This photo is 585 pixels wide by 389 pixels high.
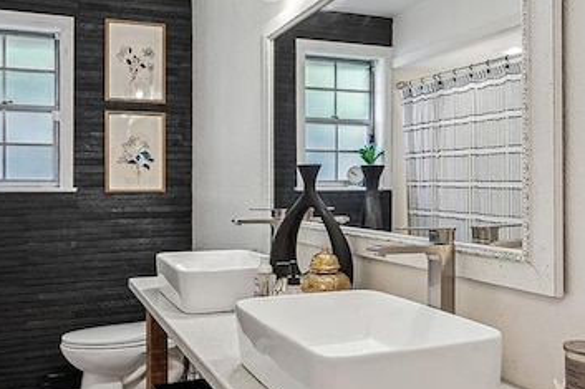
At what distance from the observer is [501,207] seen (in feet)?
4.33

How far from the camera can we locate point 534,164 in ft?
3.98

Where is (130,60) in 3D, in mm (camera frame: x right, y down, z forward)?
(-967, -799, 3637)

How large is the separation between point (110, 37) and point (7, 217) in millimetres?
1187

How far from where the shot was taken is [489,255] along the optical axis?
4.40ft

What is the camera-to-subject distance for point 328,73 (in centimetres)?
204

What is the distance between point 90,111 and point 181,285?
6.37 ft

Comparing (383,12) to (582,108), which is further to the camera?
(383,12)

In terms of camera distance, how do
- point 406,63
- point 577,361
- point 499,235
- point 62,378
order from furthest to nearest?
point 62,378, point 406,63, point 499,235, point 577,361

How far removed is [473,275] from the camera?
140 cm

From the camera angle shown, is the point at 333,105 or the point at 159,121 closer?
the point at 333,105

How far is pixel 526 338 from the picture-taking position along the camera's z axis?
1267 millimetres

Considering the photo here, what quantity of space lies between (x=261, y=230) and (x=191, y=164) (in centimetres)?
127

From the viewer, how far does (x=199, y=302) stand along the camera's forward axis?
1.98m

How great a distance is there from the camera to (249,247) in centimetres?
284

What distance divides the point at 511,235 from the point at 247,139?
170 cm

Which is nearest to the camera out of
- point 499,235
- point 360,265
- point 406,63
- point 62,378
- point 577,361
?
point 577,361

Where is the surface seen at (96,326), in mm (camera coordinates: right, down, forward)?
(-1131, 765, 3559)

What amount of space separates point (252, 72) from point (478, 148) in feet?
5.00

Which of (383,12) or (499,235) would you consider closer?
(499,235)

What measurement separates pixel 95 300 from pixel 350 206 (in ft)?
7.17

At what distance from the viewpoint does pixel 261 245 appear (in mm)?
2684

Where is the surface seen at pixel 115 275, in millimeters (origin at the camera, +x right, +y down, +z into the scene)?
(-1048, 478, 3634)
